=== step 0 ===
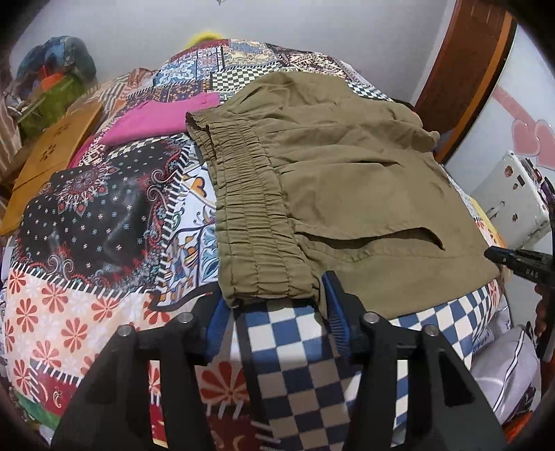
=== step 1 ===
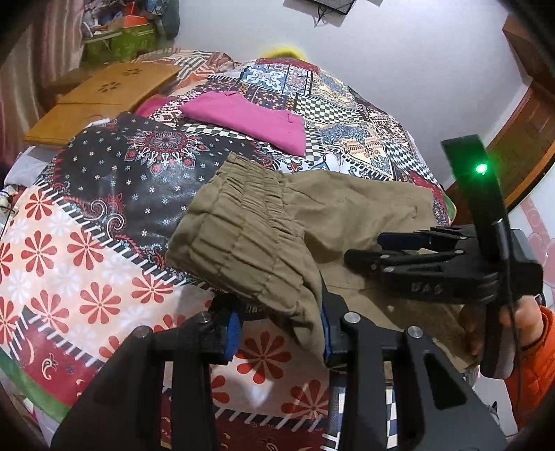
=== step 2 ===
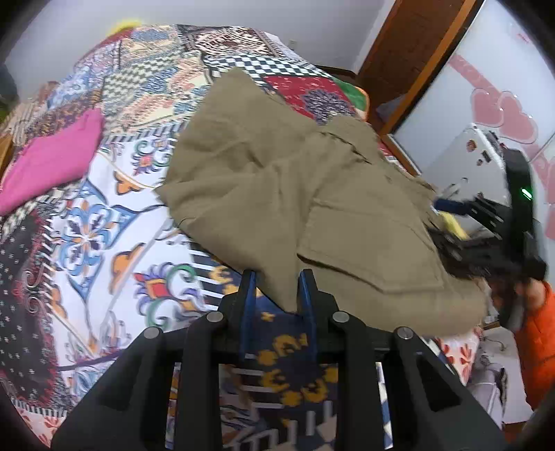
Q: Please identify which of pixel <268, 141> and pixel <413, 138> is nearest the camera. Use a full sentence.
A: Between pixel <413, 138> and pixel <268, 141>, the nearer to the camera turns out to be pixel <268, 141>.
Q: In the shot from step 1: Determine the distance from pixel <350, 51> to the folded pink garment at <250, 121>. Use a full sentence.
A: The distance of pixel <350, 51> from the folded pink garment at <250, 121> is about 139.4 cm.
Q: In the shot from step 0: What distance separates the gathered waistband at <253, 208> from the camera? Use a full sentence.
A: Measured from the camera, the gathered waistband at <253, 208> is 14.7 cm away.
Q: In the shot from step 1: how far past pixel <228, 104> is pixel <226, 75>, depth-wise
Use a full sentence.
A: The range offset of pixel <226, 75> beyond pixel <228, 104> is 14.9 cm.
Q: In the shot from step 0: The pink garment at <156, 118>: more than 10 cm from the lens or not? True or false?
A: true
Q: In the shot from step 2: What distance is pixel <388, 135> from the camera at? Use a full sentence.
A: The distance from the camera to pixel <388, 135> is 120.0 cm.
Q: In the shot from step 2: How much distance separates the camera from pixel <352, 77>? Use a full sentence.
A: Pixel <352, 77> has a depth from the camera of 183.5 cm.
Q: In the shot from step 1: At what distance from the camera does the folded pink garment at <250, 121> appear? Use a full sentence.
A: Looking through the camera, the folded pink garment at <250, 121> is about 36.3 cm away.
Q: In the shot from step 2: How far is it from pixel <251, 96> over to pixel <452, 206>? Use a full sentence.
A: The distance from pixel <251, 96> to pixel <452, 206> is 27.0 cm.
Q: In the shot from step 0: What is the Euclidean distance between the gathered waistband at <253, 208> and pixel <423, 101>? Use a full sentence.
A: Measured in 3D, the distance from the gathered waistband at <253, 208> to pixel <423, 101> is 252.9 cm.
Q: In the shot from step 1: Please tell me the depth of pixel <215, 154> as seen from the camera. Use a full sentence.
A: The camera is separated from pixel <215, 154> by 24.3 cm.
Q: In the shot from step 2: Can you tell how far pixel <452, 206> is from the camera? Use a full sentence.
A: From the lens, pixel <452, 206> is about 20.5 cm away.
